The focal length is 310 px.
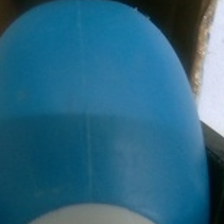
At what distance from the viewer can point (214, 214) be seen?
82 mm

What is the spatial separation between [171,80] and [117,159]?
0.027 m

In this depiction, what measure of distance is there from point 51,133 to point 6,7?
0.157 meters

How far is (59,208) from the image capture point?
61 mm

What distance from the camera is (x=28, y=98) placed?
69mm

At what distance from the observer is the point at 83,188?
63 millimetres

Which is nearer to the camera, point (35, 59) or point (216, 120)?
point (35, 59)

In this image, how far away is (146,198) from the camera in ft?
0.218

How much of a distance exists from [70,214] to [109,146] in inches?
0.63

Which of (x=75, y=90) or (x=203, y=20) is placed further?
(x=203, y=20)

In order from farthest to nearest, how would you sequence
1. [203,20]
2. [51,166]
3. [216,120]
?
[216,120], [203,20], [51,166]

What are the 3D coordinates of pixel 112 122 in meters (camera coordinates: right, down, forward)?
(0.000, 0.002, 0.069)

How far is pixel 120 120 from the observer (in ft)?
0.227

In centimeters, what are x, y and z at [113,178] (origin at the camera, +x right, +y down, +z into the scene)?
(0.0, 1.3, 6.5)

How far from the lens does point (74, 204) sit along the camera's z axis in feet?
0.203

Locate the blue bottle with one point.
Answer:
[81, 140]

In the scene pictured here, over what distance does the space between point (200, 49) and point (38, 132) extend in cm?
8.8

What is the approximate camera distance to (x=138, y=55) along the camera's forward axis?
7.9cm
